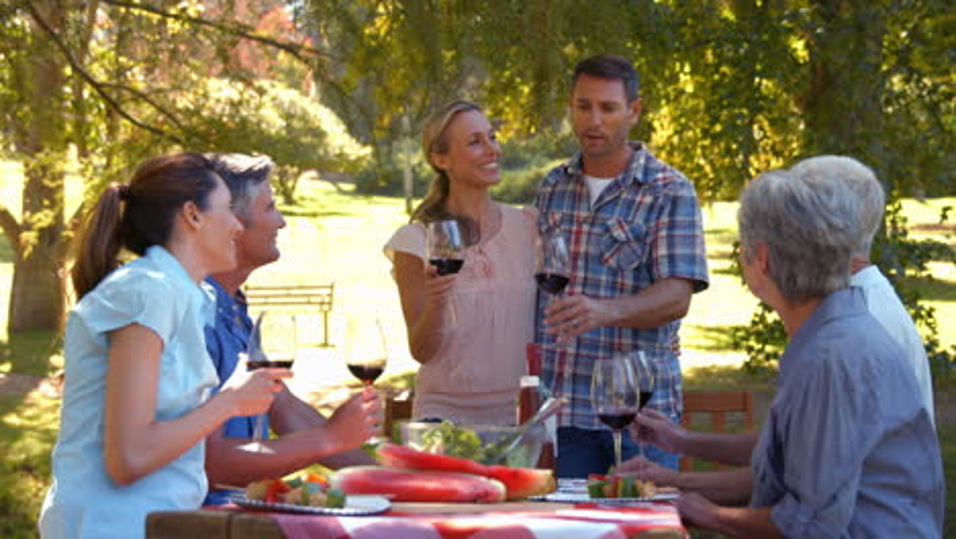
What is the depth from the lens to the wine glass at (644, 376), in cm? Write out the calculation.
Opposite edges: (639, 350), (646, 406)
Real span across the line of sight: about 14.1 cm
Apparent span = sqrt((646 - 639)^2 + (406 - 350)^2) = 56 px
Focal length: about 1470 px
Distance = focal length * real span / apparent span = 1470 * 14.1 / 56 = 370.1 cm
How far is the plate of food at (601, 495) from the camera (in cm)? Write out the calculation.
Opposite edges: (532, 497), (677, 496)
Real span across the line of sight: about 34.3 cm
Apparent span = sqrt((677 - 532)^2 + (497 - 496)^2) = 145 px
Distance = focal length * real span / apparent span = 1470 * 34.3 / 145 = 347.7 cm
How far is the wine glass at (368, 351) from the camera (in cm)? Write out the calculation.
Opposite edges: (367, 317), (367, 386)
Real span across the line of sight: about 17.6 cm
Apparent span = 386 - 317 = 69 px
Distance = focal length * real span / apparent span = 1470 * 17.6 / 69 = 375.0 cm
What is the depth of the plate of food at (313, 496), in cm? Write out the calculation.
Opposite edges: (230, 499), (390, 507)
Real span across the line of sight: about 34.6 cm
Apparent span = sqrt((390 - 230)^2 + (507 - 499)^2) = 160 px
Distance = focal length * real span / apparent span = 1470 * 34.6 / 160 = 317.9 cm
